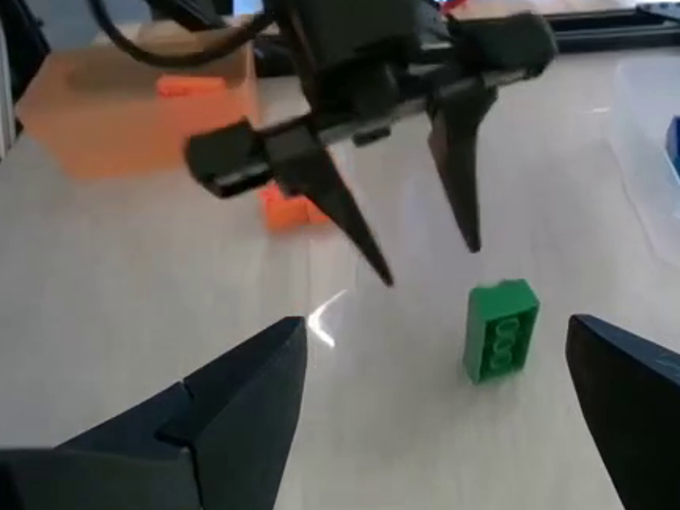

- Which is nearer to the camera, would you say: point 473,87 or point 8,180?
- Point 473,87
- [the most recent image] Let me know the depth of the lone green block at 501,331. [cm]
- Approx. 25.6 centimetres
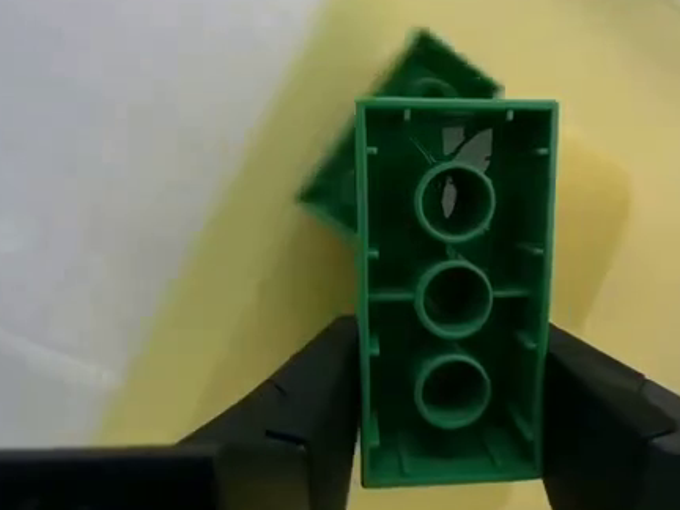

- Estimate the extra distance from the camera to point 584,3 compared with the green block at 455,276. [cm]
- Approx. 7.9 centimetres
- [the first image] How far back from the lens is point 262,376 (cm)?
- Approx. 8.0 centimetres
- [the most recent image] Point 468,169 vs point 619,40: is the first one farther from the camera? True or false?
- False
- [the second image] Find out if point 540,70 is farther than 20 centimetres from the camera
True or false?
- False
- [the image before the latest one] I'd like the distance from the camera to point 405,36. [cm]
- Approx. 19.3 centimetres
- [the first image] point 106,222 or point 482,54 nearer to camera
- Point 482,54
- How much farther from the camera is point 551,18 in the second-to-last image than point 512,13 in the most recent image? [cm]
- 39.9 centimetres
